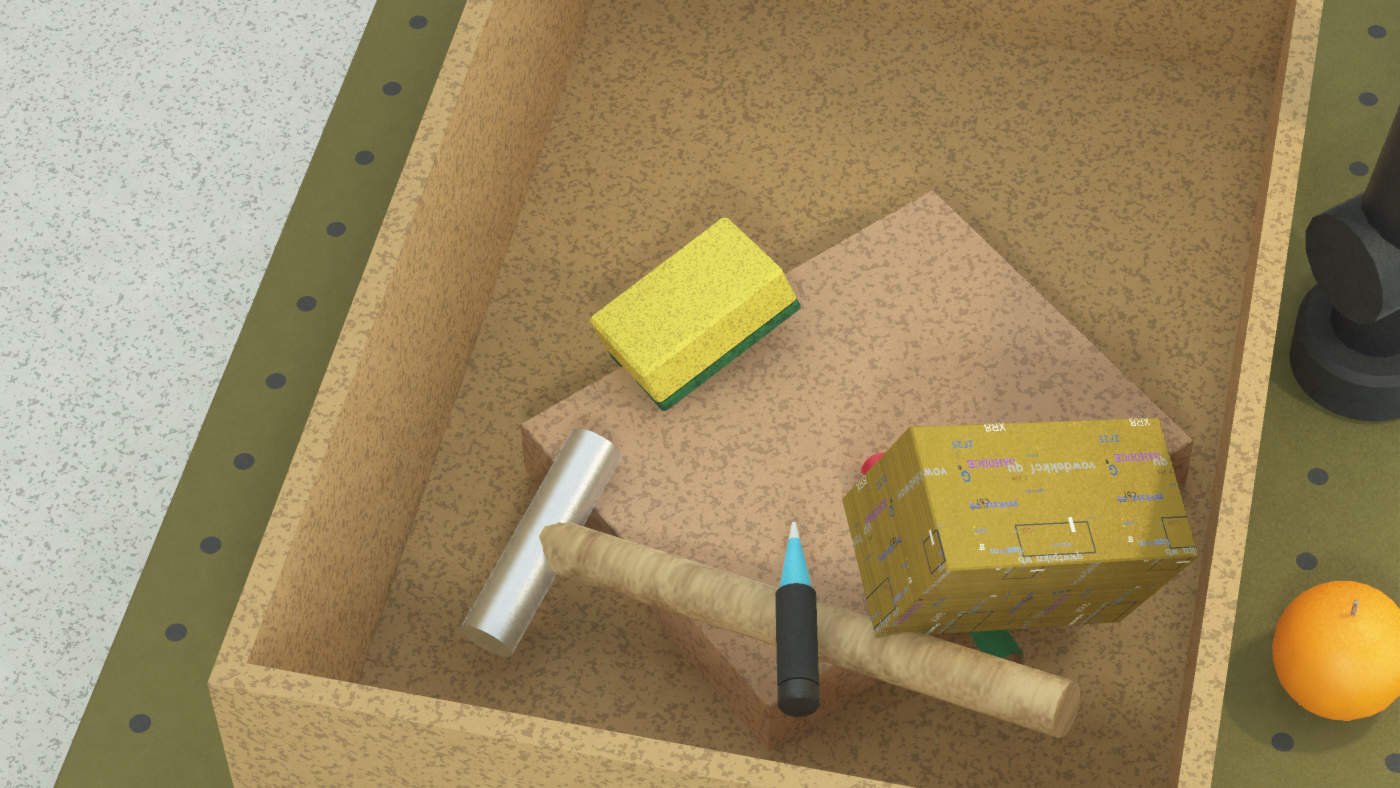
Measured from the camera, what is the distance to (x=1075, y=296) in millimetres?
1589

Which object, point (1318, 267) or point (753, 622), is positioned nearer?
point (753, 622)

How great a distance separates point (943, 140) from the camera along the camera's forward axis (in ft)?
5.435

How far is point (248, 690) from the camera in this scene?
125.1 centimetres

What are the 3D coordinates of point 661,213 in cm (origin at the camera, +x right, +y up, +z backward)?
(-2.0, 9.4, -162.8)

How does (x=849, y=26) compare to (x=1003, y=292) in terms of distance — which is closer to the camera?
(x=1003, y=292)

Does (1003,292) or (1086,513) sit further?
(1003,292)

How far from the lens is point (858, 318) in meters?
1.532

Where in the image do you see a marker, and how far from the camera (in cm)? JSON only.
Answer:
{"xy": [796, 635], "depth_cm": 134.0}

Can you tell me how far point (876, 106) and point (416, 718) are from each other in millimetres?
556

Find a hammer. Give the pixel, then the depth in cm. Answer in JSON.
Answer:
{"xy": [731, 603], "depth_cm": 138.4}

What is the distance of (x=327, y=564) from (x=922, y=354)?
32.8 centimetres

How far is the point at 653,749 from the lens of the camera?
123.2 cm

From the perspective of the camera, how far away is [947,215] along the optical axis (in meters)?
1.573

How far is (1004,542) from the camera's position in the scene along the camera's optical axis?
4.275 ft

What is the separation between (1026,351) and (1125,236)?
12.9 cm

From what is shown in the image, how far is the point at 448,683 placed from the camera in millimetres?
1450

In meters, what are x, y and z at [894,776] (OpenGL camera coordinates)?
(0.089, -0.174, -1.416)

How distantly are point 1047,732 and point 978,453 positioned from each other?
0.121 m
